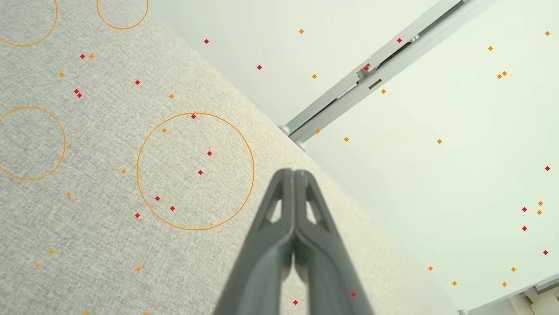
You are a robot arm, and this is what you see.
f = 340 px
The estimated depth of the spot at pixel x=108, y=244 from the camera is 20.1 cm.
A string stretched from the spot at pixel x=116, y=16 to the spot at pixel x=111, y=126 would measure 16.2 cm.
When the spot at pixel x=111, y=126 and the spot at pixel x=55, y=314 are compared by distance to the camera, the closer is the spot at pixel x=55, y=314.
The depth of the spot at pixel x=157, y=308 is 20.3 cm.
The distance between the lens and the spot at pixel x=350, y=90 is 84.2 cm.
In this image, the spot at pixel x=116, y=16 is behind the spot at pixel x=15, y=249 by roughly 18.4 cm.
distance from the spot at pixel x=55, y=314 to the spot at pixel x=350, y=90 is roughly 77.6 cm
